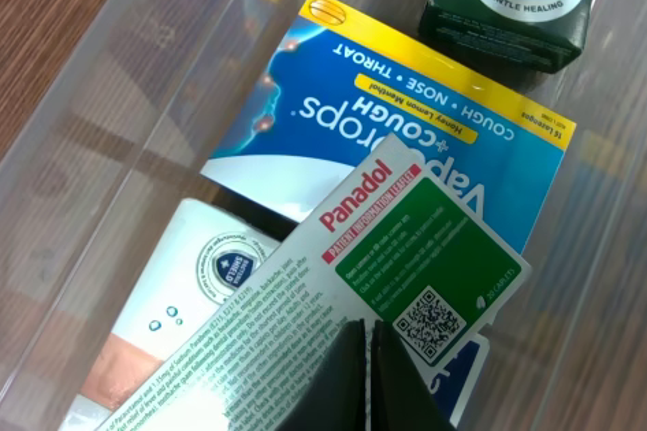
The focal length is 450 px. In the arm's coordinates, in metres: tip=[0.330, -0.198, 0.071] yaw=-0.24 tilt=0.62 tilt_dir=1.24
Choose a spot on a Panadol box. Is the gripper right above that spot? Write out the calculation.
Panadol box: at (405, 246)
Spot straight below the gripper: (356, 304)
Error right in the picture ≈ 0.010 m
Error up in the picture ≈ 0.021 m
Picture right, in the arm's axes = (cos(yaw), sin(yaw)) = (cos(-0.24), sin(-0.24)) = (0.971, -0.238)
Picture up, in the arm's axes = (-sin(yaw), cos(yaw)) = (0.238, 0.971)
Move = error right * picture right + error up * picture up = 0.010 * (0.971, -0.238) + 0.021 * (0.238, 0.971) = (0.015, 0.018) m
Target = tip + move = (0.330, -0.198) + (0.015, 0.018) = (0.345, -0.180) m
Distance to move = sqrt(0.015^2 + 0.018^2) = 0.023 m
Lined up (within 0.02 m)? 0.023 >= 0.02, so no
